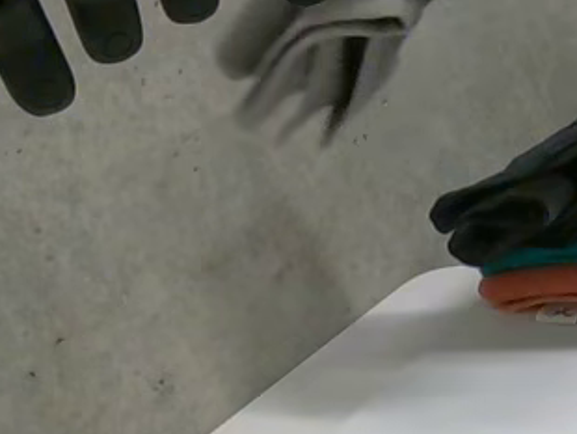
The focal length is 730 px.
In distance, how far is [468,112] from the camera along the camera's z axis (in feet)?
3.91

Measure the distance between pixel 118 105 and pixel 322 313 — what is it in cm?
35.5

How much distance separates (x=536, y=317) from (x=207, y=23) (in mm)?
494

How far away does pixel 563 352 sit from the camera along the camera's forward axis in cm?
61.7

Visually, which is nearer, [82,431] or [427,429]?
[427,429]

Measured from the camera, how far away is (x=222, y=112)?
2.821 ft

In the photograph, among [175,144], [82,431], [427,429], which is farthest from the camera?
[175,144]

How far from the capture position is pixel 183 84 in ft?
2.72

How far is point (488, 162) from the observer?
1213 millimetres

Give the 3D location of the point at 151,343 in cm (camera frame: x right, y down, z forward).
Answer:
(-14.0, 13.1, 75.5)

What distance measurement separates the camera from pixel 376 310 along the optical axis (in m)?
0.95

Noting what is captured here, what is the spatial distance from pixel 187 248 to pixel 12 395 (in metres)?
0.24

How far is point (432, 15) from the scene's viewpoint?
116.4 cm

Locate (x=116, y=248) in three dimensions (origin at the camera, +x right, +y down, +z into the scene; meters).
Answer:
(-0.173, 0.033, 0.746)

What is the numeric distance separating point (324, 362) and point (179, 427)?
18.4cm

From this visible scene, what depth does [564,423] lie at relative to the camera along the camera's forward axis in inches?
20.19

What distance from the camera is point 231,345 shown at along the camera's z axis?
0.82 meters

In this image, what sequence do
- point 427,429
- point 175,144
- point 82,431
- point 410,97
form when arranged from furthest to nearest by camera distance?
point 410,97, point 175,144, point 82,431, point 427,429

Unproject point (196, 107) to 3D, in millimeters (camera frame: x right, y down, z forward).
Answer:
(-103, -123, 837)

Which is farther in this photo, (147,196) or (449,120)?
(449,120)

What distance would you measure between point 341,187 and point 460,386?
392 mm

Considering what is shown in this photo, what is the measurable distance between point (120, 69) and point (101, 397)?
1.102 feet

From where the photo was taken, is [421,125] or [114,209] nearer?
[114,209]
